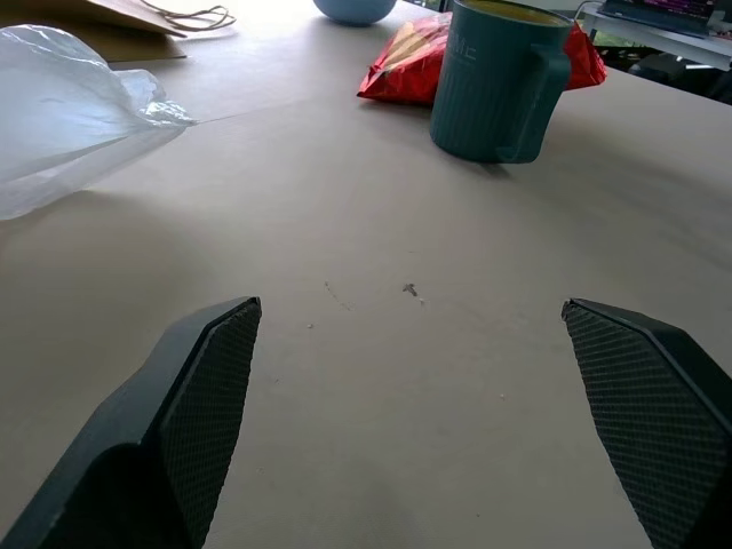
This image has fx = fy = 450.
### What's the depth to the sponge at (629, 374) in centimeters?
I don't see any sponge in this image.

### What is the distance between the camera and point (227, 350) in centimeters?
Close to 8.2 centimeters.

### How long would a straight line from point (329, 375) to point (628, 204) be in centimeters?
That's roughly 24.7 centimeters.

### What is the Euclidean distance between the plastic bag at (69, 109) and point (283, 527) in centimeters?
It comes to 18.7 centimeters.

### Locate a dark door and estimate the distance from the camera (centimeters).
I can't tell, because I don't see any dark door.

